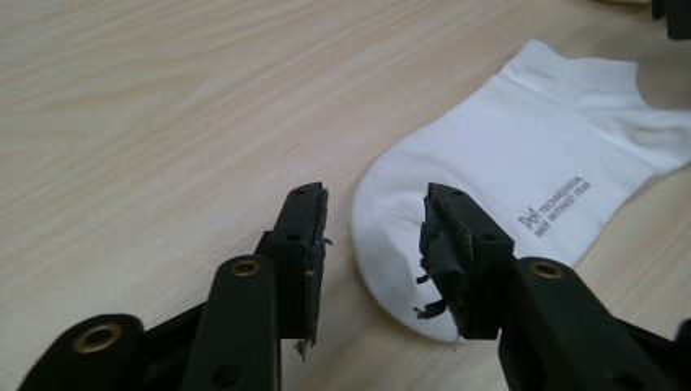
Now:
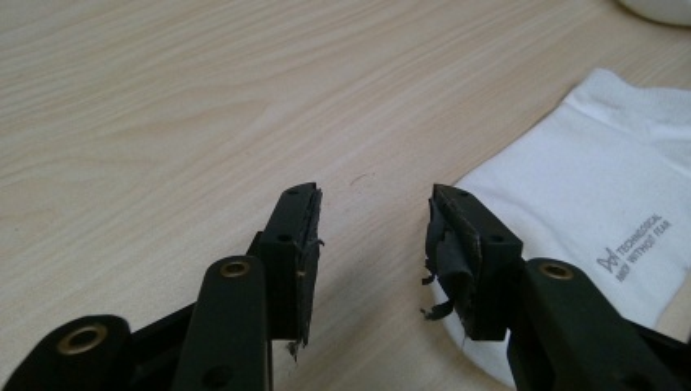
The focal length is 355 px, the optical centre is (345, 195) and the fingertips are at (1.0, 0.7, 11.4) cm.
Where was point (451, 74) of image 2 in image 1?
[393, 47]
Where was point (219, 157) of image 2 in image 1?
[153, 128]
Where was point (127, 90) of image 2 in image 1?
[59, 63]
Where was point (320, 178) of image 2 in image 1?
[253, 147]
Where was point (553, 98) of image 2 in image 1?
[490, 69]
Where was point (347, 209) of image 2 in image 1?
[281, 176]
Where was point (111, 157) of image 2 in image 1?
[39, 129]
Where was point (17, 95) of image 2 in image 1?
out of view
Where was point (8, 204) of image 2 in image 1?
out of view
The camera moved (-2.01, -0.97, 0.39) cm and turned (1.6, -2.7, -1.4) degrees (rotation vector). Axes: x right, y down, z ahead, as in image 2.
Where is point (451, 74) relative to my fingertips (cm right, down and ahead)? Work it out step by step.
Same point in image 1: (393, 47)
Lens distortion: small
Corrected for the turn = (393, 47) rotated by (-1.6, 2.7, 1.4) degrees = (413, 59)
Shift in x = 413 − 451 = -38 px
Pixels from centre = 413 − 345 = 68 px
Depth = (focal length × move right − pixels from centre × move ahead) ÷ shift = (355 × (-2.01) − 68 × 0.39) ÷ (-38) = (-713.55 − 26.52) ÷ (-38) = -740.07 ÷ (-38) = 19.5 cm
Right of the camera = (x − centre x) × depth ÷ focal length = (451 − 345) × 19.5 ÷ 355 = 5.8 cm
Down from the camera = (y − centre y) × depth ÷ focal length = (74 − 195) × 19.5 ÷ 355 = -6.6 cm
From the fingertips = (right, down, depth) − fingertips = (5.8, -6.6, 19.5) − (1.0, 0.7, 11.4) = (4.8, -7.3, 8.1) cm
Would closing now pinch that exact spot? no
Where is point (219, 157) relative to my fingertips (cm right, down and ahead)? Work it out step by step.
Same point in image 1: (153, 128)
Lens distortion: small
Corrected for the turn = (153, 128) rotated by (-1.6, 2.7, 1.4) degrees = (176, 135)
Shift in x = 176 − 219 = -43 px
Pixels from centre = 176 − 345 = -169 px
Depth = (focal length × move right − pixels from centre × move ahead) ÷ shift = (355 × (-2.01) − (-169) × 0.39) ÷ (-43) = (-713.55 − (-65.91)) ÷ (-43) = -647.64 ÷ (-43) = 15.1 cm
Right of the camera = (x − centre x) × depth ÷ focal length = (219 − 345) × 15.1 ÷ 355 = -5.4 cm
Down from the camera = (y − centre y) × depth ÷ focal length = (157 − 195) × 15.1 ÷ 355 = -1.6 cm
From the fingertips = (right, down, depth) − fingertips = (-5.4, -1.6, 15.1) − (1.0, 0.7, 11.4) = (-6.4, -2.3, 3.7) cm
Would closing now pinch that exact spot? no
